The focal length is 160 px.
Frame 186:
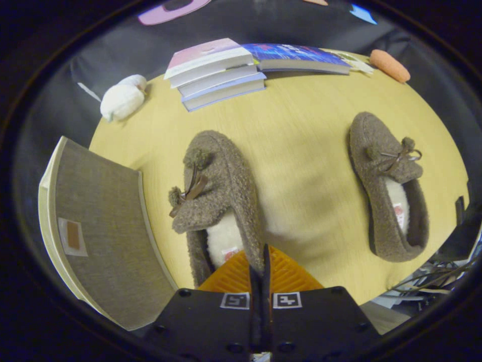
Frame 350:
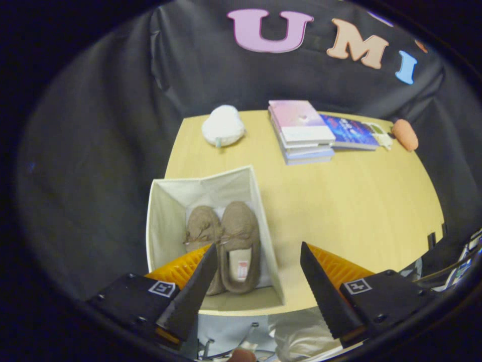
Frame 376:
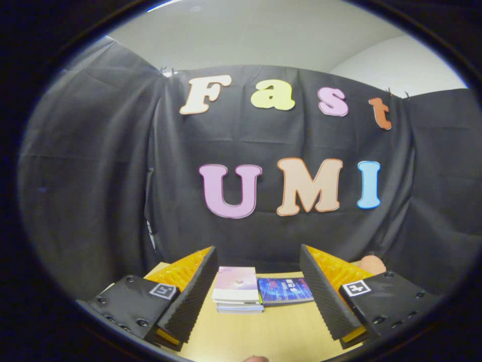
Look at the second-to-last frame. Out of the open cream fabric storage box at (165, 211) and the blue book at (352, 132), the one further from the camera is the blue book.
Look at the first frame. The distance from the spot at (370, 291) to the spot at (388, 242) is 11.8 centimeters.
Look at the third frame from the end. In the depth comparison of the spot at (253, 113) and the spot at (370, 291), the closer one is the spot at (370, 291).
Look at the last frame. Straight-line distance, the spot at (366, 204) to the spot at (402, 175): 38.4 centimeters.
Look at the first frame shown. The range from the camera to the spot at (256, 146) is 23.3 centimeters.
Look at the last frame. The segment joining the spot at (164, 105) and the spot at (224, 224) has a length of 86.8 centimeters.
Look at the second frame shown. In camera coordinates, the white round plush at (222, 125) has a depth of 47.3 centimeters.
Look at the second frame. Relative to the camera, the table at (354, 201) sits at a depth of 38.6 centimeters.
